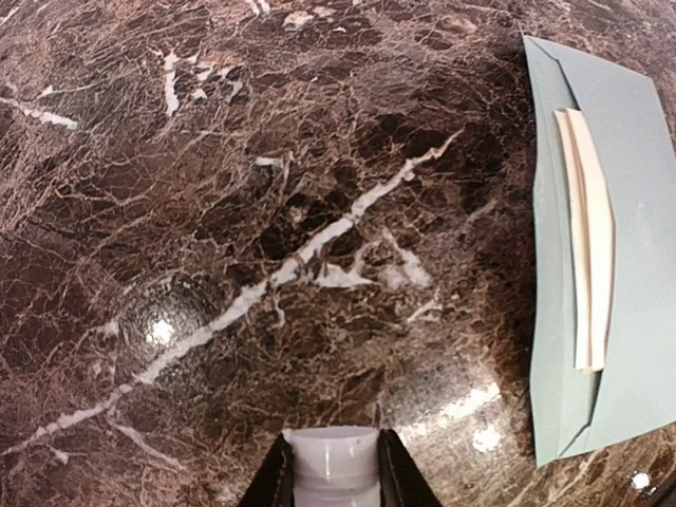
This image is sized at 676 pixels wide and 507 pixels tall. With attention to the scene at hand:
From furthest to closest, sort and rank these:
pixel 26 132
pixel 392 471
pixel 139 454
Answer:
pixel 26 132, pixel 139 454, pixel 392 471

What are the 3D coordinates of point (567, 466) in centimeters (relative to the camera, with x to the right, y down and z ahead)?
(11.5, 10.1, 12.7)

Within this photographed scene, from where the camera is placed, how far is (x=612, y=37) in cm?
17.5

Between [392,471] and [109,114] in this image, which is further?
[109,114]

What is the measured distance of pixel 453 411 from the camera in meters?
0.131

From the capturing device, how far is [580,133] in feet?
0.472

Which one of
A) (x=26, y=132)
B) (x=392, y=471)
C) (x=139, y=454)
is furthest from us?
(x=26, y=132)

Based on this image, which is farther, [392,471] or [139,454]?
[139,454]

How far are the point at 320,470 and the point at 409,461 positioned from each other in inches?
0.82

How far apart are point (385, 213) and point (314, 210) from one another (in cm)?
2.8

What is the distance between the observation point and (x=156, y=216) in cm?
13.7

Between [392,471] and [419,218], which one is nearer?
[392,471]

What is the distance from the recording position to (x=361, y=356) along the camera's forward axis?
133mm

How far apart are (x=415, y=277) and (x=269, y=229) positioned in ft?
0.195

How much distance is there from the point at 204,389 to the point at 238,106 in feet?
0.390

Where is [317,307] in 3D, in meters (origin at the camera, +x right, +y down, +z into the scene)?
(-0.004, 0.020, 0.135)

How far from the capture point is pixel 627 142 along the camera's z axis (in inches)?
5.75

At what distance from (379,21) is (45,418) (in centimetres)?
25.4

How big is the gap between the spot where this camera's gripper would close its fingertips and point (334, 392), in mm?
38

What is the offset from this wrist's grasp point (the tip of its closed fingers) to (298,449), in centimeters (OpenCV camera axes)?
(-1.0, -0.8, -1.5)

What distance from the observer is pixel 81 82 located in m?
0.147

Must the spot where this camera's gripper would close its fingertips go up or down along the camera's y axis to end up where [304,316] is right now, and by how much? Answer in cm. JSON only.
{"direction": "up", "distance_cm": 3.1}

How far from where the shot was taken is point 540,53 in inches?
6.09

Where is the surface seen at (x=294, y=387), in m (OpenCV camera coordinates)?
(-0.013, 0.049, 0.130)

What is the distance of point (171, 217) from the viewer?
138mm

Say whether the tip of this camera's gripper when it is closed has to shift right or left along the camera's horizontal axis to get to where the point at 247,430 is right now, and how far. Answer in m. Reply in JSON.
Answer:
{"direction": "left", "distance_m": 0.034}

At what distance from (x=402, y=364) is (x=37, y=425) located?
170 millimetres
